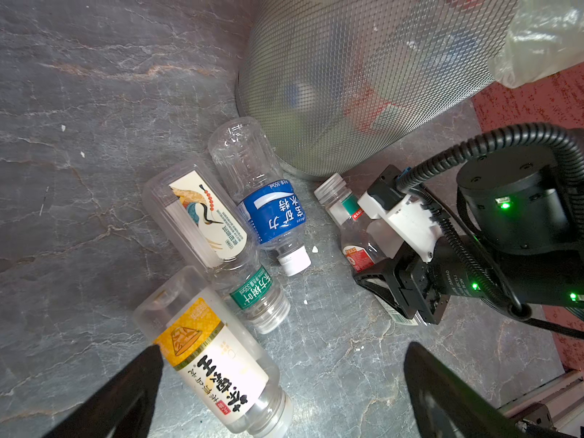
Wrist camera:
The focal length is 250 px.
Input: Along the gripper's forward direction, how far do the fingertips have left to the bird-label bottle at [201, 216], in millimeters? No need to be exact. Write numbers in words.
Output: One hundred twenty-six millimetres
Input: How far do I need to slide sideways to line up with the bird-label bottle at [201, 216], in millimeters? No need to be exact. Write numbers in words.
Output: Left by sixty-seven millimetres
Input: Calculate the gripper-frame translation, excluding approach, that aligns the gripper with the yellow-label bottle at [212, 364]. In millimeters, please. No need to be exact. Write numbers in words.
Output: Left by fifty-one millimetres / down by eighty-six millimetres
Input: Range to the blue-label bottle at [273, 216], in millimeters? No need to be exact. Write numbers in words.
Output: Two hundred forty millimetres
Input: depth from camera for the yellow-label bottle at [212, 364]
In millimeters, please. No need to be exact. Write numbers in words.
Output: One hundred eighty-three millimetres
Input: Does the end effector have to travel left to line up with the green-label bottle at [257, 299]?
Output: Yes
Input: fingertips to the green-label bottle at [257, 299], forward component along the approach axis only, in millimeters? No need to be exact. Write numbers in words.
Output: One hundred eight millimetres
